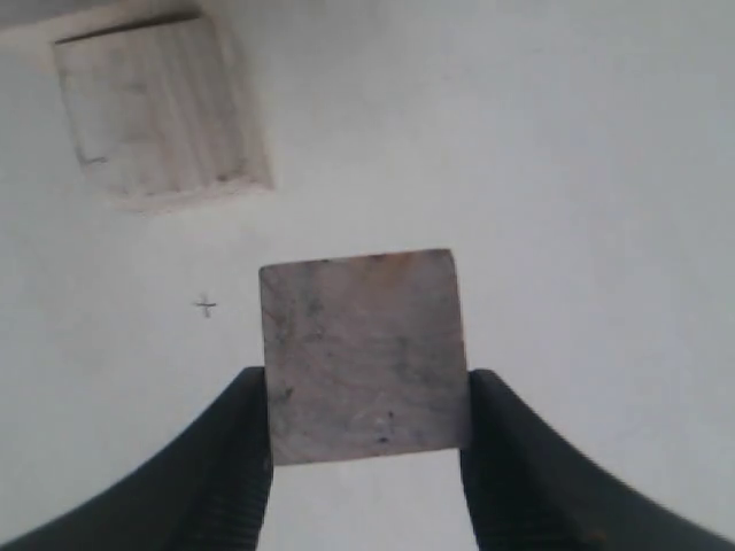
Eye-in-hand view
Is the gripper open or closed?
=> The gripper is partly open, with its fingers on either side of a block.
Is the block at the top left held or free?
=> Free, not held
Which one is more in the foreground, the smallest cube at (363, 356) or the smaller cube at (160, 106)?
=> the smallest cube
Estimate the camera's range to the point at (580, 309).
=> about 222 millimeters
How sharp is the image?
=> The image is rather soft and blurry, especially in the background.
